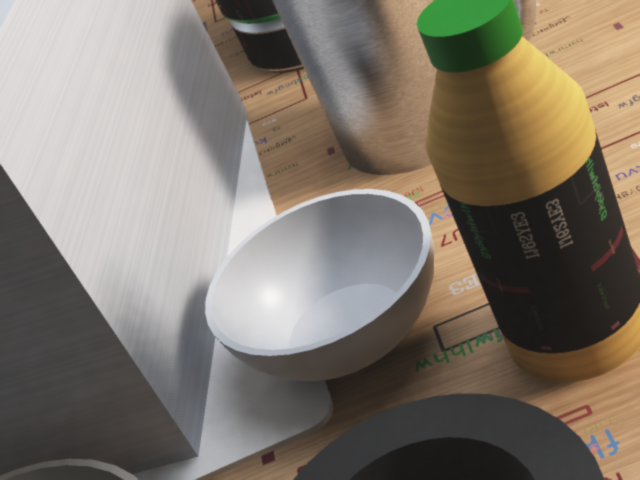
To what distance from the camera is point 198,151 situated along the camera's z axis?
55.9 cm

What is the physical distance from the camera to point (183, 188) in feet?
1.72

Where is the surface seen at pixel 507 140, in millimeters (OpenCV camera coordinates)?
(57, -30, 355)

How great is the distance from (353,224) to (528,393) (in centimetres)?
11.5

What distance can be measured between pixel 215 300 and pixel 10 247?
3.92 inches

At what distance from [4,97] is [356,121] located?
0.20 m

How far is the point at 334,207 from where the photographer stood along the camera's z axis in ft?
1.61

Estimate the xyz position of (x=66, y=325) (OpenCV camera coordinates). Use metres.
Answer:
(-0.090, 0.030, 0.414)

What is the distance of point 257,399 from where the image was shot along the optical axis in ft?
1.53

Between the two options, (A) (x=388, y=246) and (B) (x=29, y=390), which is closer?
(B) (x=29, y=390)

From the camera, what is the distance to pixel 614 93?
1.767 feet

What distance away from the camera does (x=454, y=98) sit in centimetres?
35.9

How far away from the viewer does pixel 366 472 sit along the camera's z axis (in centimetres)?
38.7

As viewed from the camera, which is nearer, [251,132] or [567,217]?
[567,217]

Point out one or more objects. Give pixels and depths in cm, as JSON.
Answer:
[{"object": "bowl", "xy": [324, 285], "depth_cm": 49.5}]

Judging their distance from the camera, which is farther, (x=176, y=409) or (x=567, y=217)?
(x=176, y=409)

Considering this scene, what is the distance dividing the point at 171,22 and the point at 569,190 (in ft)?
0.91

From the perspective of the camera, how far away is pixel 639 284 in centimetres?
40.8
